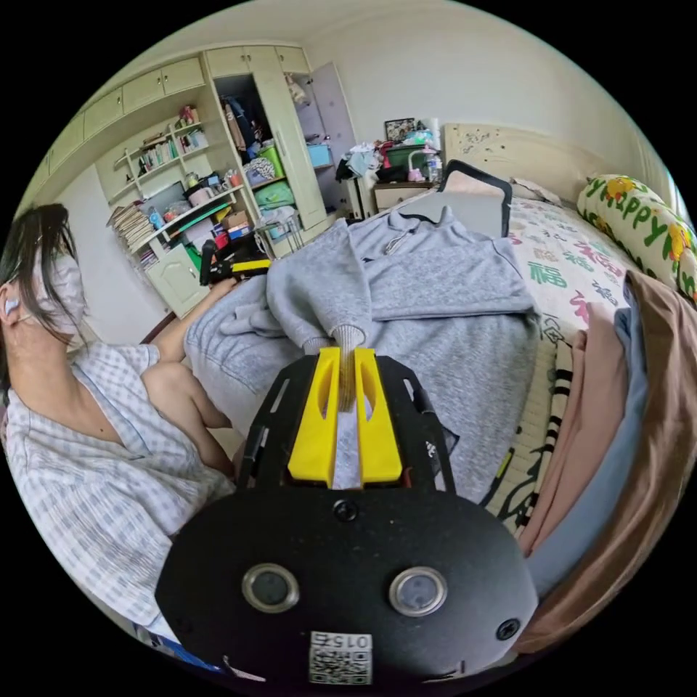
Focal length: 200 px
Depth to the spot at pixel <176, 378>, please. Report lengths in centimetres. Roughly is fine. I'd say 41 cm.
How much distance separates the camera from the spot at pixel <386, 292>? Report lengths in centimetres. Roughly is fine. Looks like 34 cm.
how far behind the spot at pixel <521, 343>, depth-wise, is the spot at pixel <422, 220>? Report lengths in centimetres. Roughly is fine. I'd say 36 cm.
